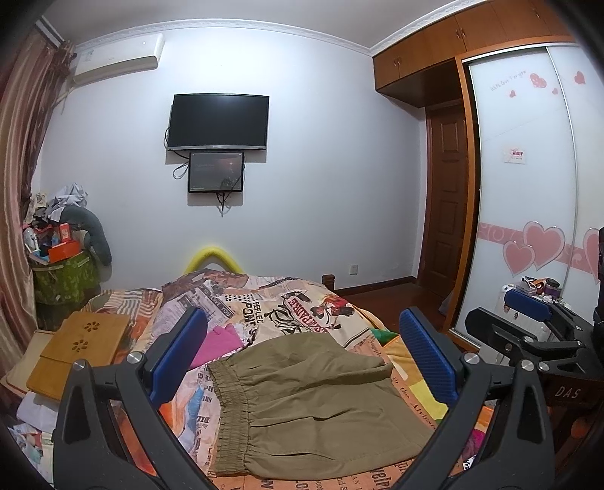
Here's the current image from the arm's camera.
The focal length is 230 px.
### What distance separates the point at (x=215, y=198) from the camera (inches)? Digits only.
62.3

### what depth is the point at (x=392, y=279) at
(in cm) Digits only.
239.9

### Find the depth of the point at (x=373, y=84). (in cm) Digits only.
183.8

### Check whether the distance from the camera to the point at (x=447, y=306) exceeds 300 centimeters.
No.

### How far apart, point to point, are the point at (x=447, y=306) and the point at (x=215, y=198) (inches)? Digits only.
80.6

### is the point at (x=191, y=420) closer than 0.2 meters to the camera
No.

